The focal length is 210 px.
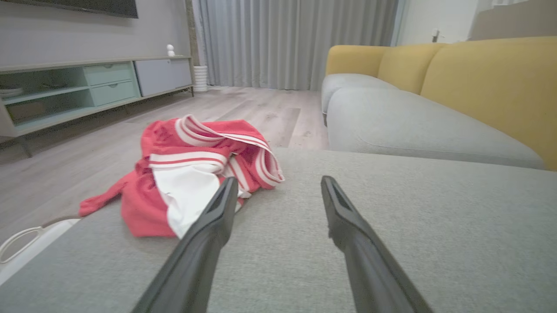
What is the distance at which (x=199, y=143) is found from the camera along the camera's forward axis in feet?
0.861

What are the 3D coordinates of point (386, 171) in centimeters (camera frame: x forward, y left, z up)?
(36.1, -18.4, -1.0)

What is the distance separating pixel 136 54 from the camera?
222.0 centimetres

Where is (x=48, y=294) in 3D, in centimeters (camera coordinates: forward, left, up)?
(18.5, 21.6, -12.1)

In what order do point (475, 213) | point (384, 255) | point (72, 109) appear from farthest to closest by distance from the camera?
point (72, 109) → point (475, 213) → point (384, 255)

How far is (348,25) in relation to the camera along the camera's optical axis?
3097 millimetres

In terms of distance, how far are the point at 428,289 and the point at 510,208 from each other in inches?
8.14

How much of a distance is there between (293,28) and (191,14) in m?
1.464

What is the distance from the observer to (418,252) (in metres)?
0.214

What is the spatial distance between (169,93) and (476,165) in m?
3.254

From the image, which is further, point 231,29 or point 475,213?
point 231,29

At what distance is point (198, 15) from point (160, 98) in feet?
5.081

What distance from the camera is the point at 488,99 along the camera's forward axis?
0.850m

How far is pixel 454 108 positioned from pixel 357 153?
0.998 m

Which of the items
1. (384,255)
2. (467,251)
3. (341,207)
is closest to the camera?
(384,255)

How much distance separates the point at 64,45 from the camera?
1558 millimetres

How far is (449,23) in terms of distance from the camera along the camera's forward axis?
1.662 metres

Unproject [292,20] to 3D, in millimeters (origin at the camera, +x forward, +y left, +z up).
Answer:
(3169, -214, 2202)

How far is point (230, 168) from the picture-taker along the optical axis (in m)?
0.295

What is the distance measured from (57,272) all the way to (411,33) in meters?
3.265

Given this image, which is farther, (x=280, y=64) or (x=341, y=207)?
(x=280, y=64)

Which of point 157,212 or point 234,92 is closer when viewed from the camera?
point 157,212

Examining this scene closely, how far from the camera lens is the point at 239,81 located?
368.0cm
